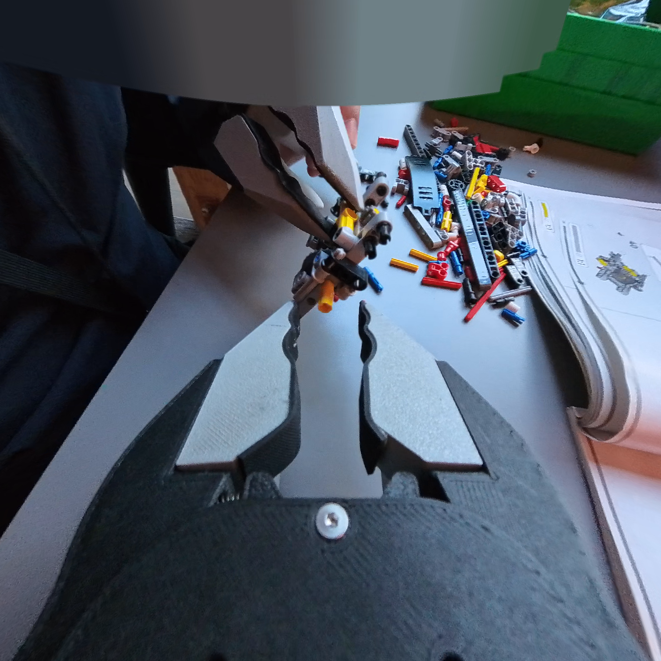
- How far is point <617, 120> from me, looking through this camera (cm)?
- Approx. 32.8 cm.
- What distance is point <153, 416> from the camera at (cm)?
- Approx. 16.0 cm.
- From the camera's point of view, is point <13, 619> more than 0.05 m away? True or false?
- True.
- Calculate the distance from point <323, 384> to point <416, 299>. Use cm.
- Approx. 10.1 cm.
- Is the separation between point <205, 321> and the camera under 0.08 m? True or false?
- False.
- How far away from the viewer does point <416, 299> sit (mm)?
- Approx. 216 mm.
